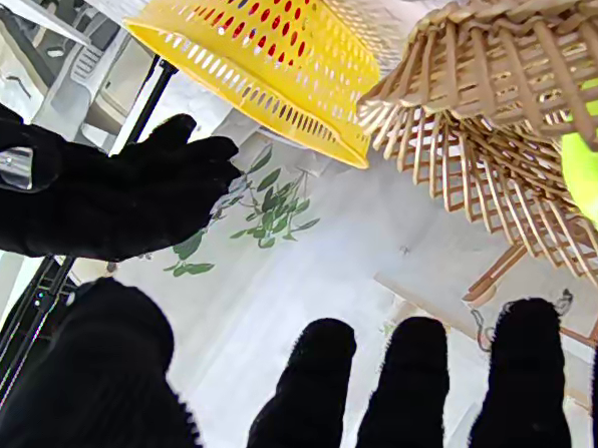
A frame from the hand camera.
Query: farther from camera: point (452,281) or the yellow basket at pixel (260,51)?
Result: point (452,281)
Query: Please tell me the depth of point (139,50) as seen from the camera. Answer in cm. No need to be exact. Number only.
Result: 152
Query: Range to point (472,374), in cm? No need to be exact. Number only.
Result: 68
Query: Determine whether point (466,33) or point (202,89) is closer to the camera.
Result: point (466,33)
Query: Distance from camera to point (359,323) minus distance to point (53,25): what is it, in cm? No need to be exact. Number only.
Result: -94
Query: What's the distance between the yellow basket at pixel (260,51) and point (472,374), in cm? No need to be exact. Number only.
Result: 53
